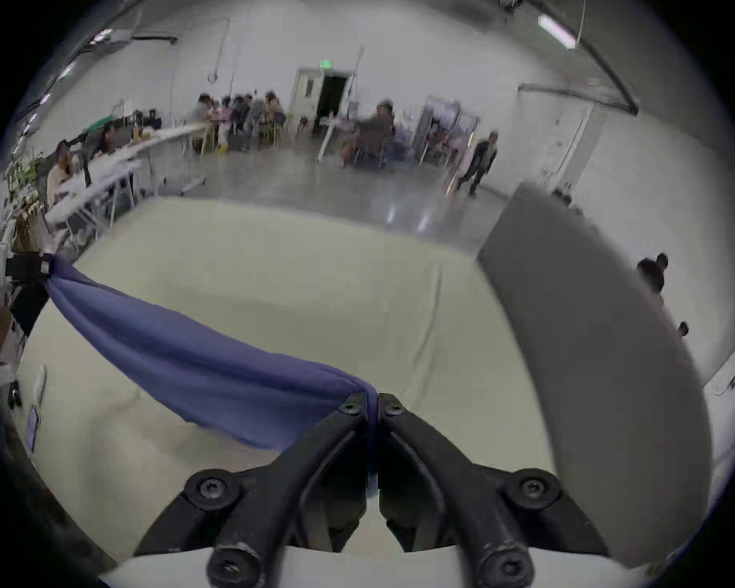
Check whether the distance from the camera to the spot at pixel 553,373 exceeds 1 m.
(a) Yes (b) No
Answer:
(b)
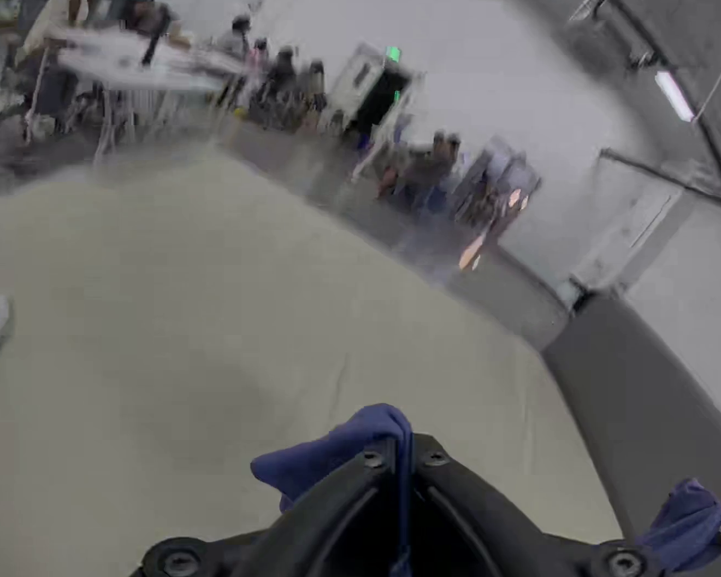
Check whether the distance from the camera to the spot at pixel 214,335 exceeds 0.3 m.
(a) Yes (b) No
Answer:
(a)
